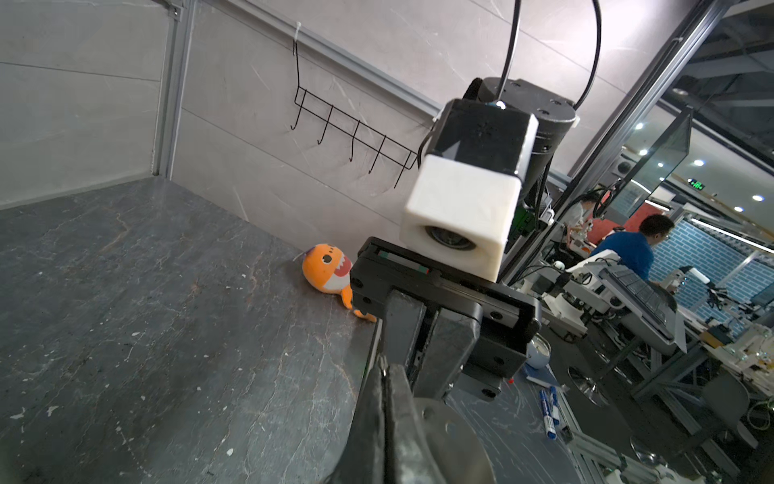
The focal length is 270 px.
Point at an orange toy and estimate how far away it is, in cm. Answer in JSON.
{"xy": [326, 263], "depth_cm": 63.8}
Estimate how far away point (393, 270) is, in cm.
14.8
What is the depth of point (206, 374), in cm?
41.6
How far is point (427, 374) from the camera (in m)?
0.12
